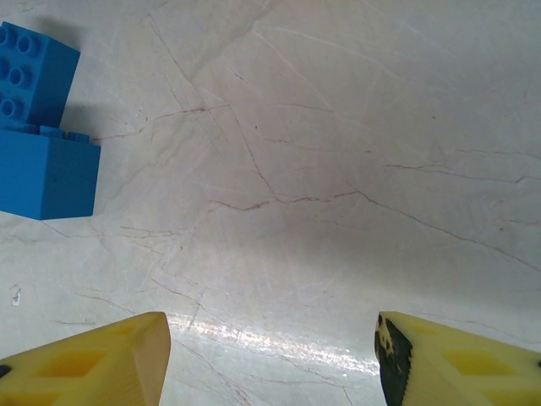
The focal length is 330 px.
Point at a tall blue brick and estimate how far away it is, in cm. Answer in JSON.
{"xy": [38, 65], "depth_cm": 16.3}
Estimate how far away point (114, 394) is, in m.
0.063
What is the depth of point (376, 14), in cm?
13.8
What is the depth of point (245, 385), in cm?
15.9
